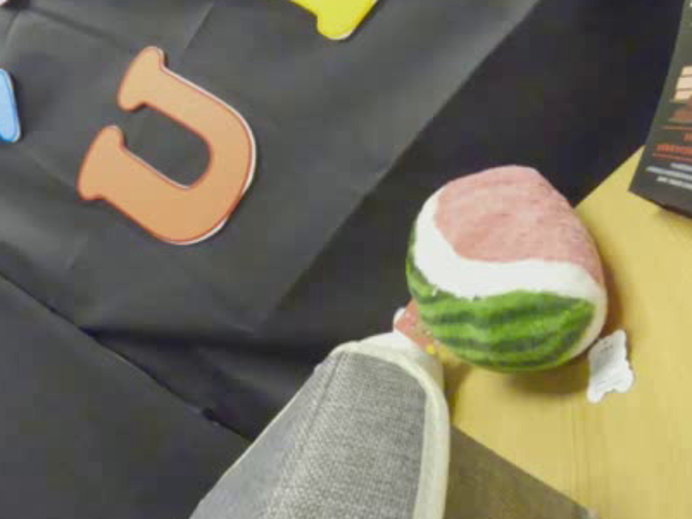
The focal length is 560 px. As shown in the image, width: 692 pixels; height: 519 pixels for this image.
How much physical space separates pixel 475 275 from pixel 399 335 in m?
0.176

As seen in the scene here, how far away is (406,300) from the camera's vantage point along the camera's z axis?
0.847 metres

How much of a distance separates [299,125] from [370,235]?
0.213 m

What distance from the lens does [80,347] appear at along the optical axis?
3.280ft

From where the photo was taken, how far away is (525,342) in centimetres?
36.0

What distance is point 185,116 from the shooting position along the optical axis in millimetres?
834

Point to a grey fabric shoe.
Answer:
(302,500)

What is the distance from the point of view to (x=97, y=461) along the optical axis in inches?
34.04

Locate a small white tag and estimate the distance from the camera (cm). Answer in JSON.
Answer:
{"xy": [610, 366], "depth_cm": 36.5}

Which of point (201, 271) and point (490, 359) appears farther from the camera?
point (201, 271)

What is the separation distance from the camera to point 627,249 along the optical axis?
1.599ft

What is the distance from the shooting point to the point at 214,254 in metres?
0.918

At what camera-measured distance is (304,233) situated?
853 mm

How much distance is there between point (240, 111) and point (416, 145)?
0.872 ft

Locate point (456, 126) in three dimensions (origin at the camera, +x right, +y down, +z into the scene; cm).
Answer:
(14.9, -21.1, 72.3)

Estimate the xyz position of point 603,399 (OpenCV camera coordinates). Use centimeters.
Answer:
(18.3, 10.1, 34.9)

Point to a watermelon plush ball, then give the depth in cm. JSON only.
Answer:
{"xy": [506, 268], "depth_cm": 36.9}

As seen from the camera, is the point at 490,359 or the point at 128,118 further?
the point at 128,118

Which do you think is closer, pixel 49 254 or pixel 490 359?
pixel 490 359

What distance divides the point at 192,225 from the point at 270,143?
21.6cm
